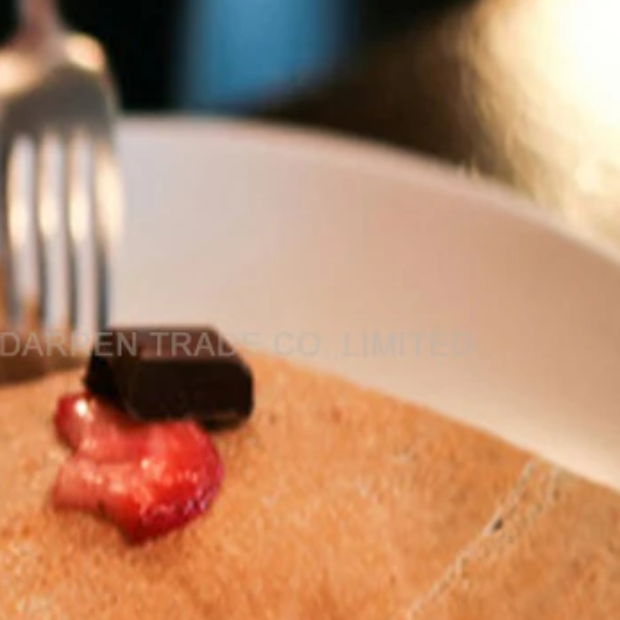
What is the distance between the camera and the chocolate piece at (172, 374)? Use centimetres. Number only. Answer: 39.1
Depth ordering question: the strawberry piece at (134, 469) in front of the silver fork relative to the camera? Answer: Yes.
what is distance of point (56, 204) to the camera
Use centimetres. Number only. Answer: 46.2
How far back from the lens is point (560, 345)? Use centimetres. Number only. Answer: 43.4
